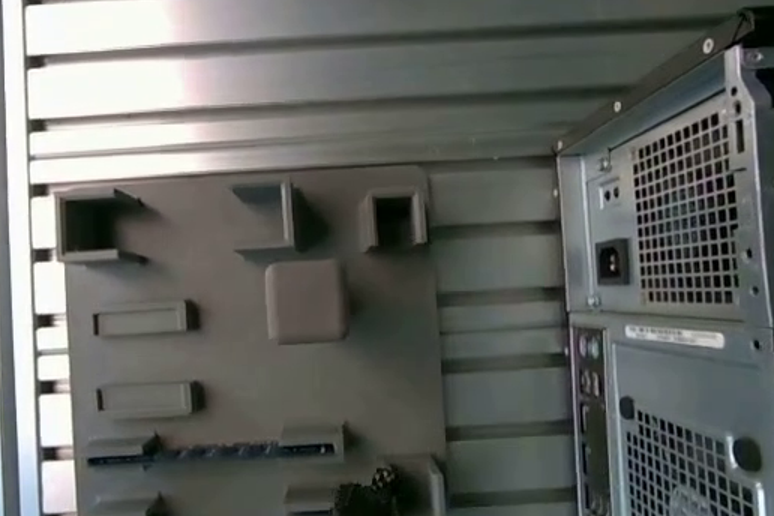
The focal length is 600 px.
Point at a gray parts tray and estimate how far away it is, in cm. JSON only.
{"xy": [257, 365], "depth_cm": 34.5}
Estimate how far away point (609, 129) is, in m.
0.29
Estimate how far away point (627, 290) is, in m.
0.30
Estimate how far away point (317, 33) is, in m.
0.36
